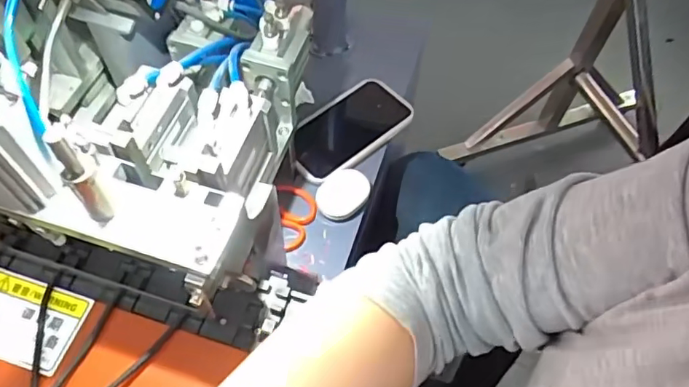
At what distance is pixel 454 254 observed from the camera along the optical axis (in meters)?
0.308

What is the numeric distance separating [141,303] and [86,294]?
4.3 centimetres

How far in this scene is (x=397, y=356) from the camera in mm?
303

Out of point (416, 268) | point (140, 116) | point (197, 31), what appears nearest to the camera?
point (416, 268)

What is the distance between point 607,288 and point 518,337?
0.062m

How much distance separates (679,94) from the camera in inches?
67.00

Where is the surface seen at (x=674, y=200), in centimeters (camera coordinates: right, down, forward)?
(14.5, 0.3, 23.9)

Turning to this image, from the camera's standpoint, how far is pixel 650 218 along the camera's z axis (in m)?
0.245

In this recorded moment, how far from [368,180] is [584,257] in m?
0.343

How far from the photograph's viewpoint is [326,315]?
31.2 cm

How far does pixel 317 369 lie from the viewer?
298mm

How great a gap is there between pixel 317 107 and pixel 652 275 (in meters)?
0.451

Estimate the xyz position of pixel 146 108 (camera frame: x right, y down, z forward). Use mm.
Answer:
(-158, -68, 436)

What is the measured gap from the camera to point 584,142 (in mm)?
1360

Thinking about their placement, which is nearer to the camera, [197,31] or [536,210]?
[536,210]

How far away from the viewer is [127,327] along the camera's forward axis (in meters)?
0.375

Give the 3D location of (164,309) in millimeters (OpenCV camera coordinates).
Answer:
(-126, 81, 380)

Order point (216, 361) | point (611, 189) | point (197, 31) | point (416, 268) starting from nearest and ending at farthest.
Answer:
point (611, 189), point (416, 268), point (216, 361), point (197, 31)

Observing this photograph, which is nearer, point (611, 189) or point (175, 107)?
point (611, 189)

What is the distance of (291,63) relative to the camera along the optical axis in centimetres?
47.5

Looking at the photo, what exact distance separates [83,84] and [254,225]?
0.221m

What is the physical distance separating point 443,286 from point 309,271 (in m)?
0.257

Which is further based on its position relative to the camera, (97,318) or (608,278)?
(97,318)
